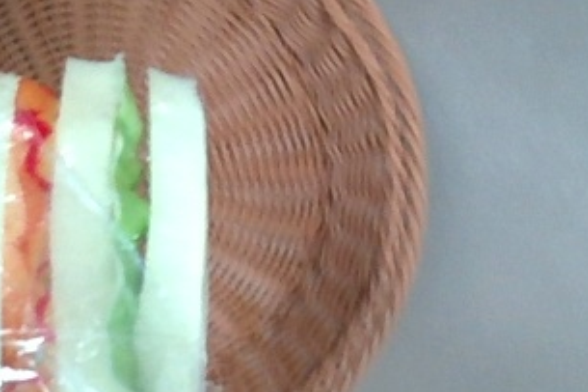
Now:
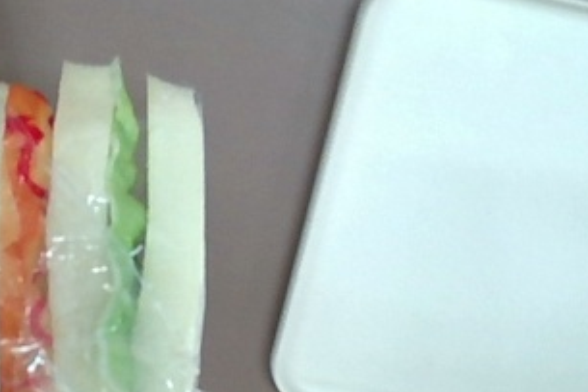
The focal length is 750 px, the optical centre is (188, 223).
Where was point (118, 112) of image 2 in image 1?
moved
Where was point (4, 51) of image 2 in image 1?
[413, 305]
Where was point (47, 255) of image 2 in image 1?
moved
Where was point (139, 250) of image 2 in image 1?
moved
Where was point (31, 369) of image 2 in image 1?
moved
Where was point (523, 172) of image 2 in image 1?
out of view
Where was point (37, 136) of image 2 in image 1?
moved
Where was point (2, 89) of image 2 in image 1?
moved
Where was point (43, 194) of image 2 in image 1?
moved
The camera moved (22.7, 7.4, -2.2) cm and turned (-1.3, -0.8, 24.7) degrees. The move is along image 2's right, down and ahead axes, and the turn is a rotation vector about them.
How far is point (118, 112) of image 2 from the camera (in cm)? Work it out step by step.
Match in image 1: it moved, so can't triangulate
Depth by eye ≈ 14.2 cm
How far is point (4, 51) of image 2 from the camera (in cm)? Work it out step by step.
Match in image 1: (413, 305)
Lens distortion: small
With the camera's turn undone = (413, 305) rotated by (1.3, 0.8, -24.7) degrees = (434, 185)
Disparity in x = 434 − 4 = 430 px
Pixels from centre = 434 − 188 = 246 px
Depth = (focal length × move right − pixels from centre × move ahead) ÷ disparity = (750 × 22.7 − 246 × (-2.2)) ÷ 430 = (17025 − (-541.2)) ÷ 430 = 17566.2 ÷ 430 = 40.9 cm
